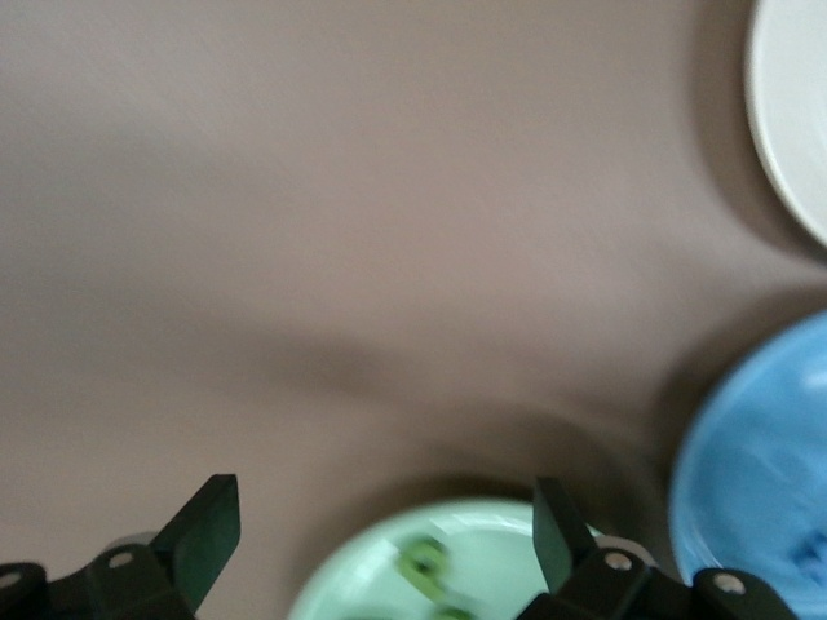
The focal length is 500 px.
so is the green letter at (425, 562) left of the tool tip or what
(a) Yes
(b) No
(b) No
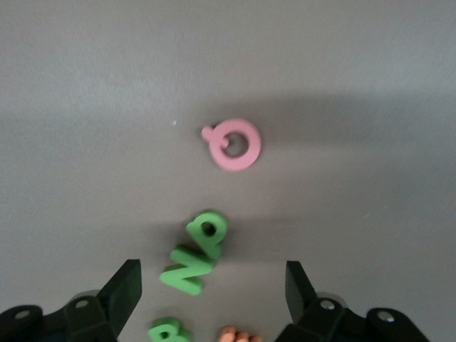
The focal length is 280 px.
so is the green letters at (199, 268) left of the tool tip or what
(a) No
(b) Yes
(b) Yes
